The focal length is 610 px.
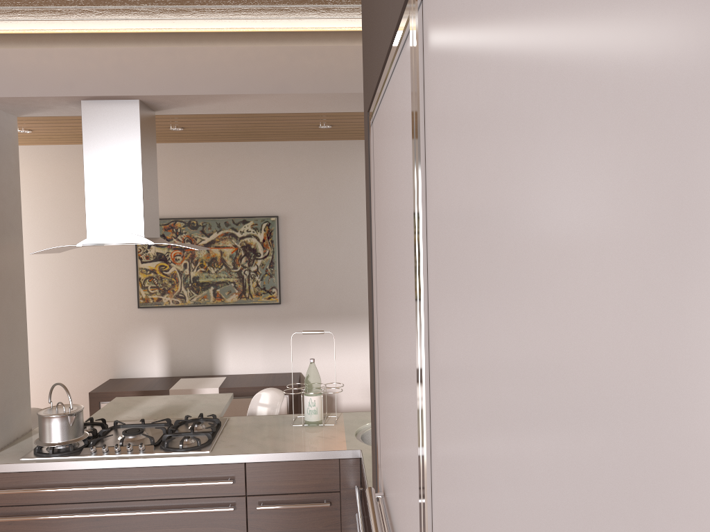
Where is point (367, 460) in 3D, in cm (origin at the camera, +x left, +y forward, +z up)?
(-5, 249, -79)

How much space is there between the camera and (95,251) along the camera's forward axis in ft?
18.0

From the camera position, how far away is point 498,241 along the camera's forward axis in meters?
0.35

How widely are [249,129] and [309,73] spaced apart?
239cm

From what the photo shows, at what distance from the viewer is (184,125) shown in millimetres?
4663

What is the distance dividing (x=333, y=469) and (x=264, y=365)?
3.08 metres

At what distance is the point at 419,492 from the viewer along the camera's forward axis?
638 millimetres

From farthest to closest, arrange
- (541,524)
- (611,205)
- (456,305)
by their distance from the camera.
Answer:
(456,305) > (541,524) > (611,205)

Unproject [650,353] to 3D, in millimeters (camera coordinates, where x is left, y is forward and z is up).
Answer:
(-90, 187, -27)

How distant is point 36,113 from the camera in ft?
9.47

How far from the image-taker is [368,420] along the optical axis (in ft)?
10.00

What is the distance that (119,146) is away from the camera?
2.67 m

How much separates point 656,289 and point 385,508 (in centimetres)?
105

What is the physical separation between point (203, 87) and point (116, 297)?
3.44 m

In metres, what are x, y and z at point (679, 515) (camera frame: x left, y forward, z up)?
(-0.09, 0.17, -0.07)

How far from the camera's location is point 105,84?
2580 mm

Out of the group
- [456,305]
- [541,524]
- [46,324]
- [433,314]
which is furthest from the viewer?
[46,324]

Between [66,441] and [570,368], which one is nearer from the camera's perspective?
[570,368]

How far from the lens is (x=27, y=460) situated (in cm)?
259

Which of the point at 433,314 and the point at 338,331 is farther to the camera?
the point at 338,331

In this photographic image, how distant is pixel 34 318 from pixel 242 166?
2.30 meters

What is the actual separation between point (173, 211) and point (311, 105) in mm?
3016

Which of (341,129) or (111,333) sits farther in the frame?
(111,333)
